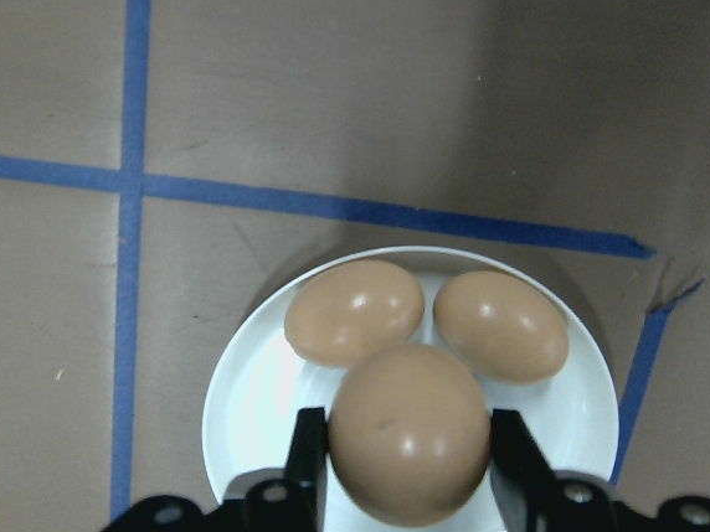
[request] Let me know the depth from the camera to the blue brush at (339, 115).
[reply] I can't tell, because I don't see any blue brush.
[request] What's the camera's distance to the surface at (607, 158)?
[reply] about 237 millimetres
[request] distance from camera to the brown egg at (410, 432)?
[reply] about 124 millimetres
